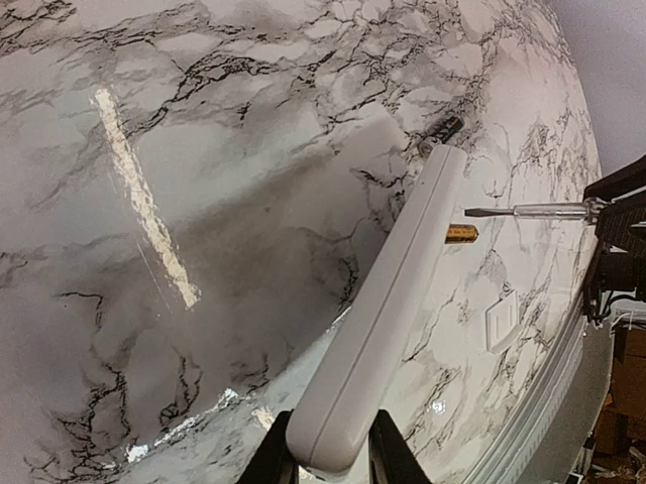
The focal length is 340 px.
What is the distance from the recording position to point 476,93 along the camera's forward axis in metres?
0.213

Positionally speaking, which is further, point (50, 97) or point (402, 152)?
point (402, 152)

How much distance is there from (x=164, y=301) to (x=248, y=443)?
0.067 metres

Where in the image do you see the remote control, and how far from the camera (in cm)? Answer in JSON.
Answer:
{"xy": [378, 323], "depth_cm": 7.9}

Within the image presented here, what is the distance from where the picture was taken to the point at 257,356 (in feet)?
0.405

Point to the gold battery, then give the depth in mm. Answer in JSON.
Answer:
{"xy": [461, 233], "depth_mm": 160}

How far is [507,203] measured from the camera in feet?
0.763

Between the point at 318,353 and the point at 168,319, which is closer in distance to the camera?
the point at 168,319

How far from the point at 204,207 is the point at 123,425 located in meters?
0.083

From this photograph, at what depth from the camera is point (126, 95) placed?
3.70 inches

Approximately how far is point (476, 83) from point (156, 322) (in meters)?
0.247

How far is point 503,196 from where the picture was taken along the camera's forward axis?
0.229 metres

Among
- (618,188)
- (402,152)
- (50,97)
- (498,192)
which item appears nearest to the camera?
(50,97)

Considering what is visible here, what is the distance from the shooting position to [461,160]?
126 millimetres

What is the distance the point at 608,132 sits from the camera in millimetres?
464

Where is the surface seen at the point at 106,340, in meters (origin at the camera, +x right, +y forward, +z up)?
(-0.073, 0.092, -0.030)

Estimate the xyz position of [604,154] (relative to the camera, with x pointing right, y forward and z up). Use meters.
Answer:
(0.526, 0.490, 0.181)

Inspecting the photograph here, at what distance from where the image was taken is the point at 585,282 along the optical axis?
0.381m

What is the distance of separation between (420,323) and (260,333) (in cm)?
9.0
